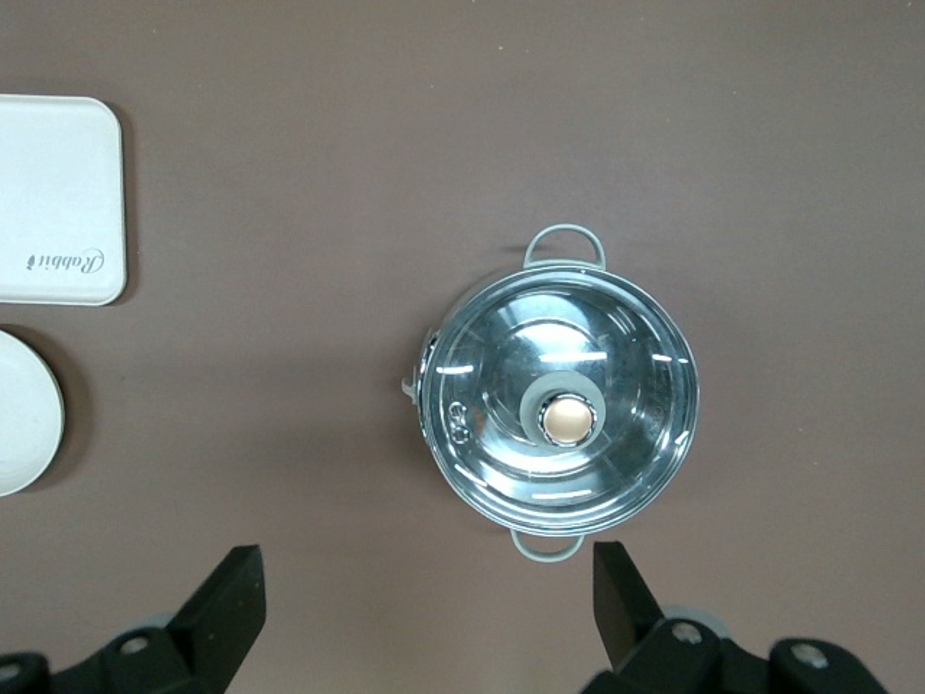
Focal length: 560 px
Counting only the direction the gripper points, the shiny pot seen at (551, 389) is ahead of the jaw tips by 28.3 cm.
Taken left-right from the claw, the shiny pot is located 8.1 cm to the right.
